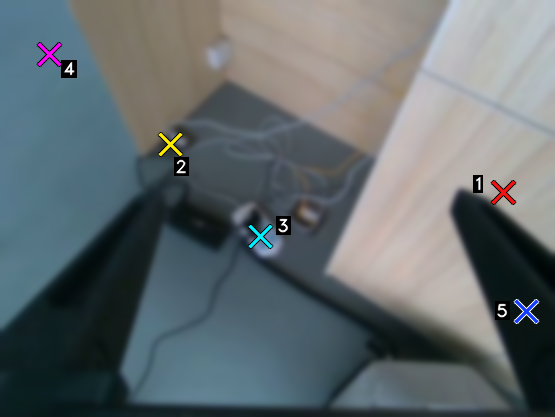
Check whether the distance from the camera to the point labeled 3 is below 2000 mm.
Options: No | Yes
Yes
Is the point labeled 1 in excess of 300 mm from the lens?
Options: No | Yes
Yes
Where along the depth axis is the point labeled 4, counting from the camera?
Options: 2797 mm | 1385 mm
1385 mm
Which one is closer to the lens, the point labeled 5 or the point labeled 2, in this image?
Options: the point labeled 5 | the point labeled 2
the point labeled 5
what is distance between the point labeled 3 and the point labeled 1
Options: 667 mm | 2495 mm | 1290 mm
667 mm
